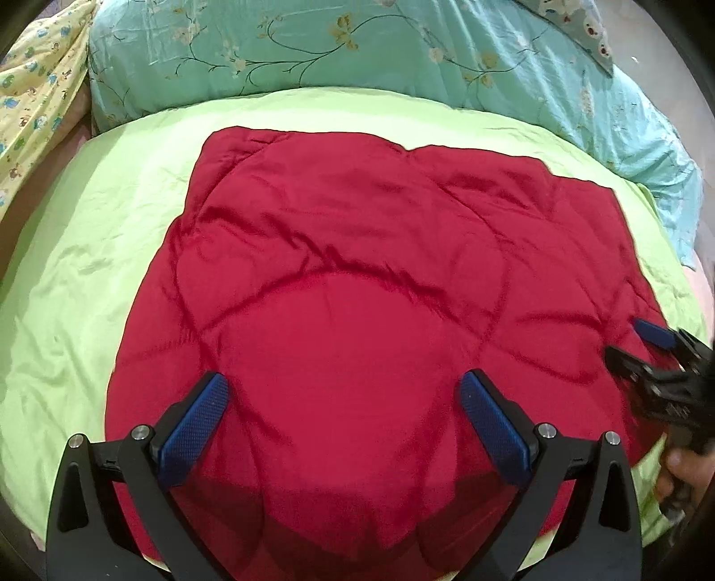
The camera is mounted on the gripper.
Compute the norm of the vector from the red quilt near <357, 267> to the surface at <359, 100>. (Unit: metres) About 0.380 metres, straight-line.
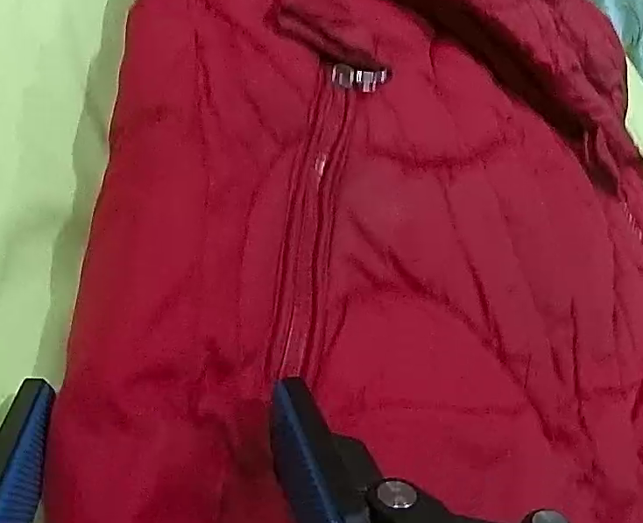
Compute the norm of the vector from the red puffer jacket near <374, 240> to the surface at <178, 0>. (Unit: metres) About 0.109 metres, straight-line.
